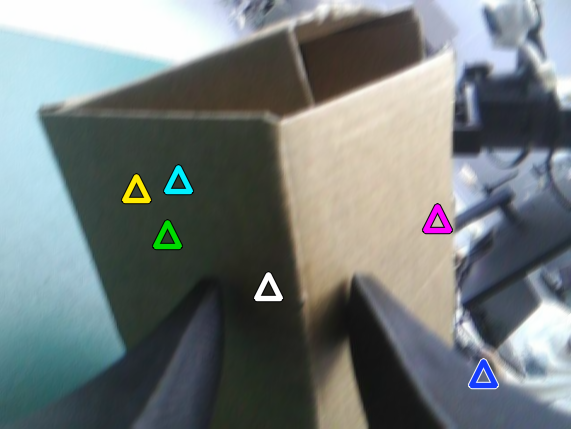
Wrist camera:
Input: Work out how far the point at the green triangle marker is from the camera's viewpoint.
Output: Roughly 5.0 inches
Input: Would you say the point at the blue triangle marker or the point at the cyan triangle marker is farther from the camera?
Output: The point at the cyan triangle marker
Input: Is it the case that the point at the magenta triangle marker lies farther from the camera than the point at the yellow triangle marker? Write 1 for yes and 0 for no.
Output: 1
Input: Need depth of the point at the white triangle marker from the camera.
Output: Roughly 4.3 inches
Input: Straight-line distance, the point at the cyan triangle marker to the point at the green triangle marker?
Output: Roughly 0.8 inches
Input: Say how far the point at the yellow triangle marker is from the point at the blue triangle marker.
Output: Roughly 3.8 inches
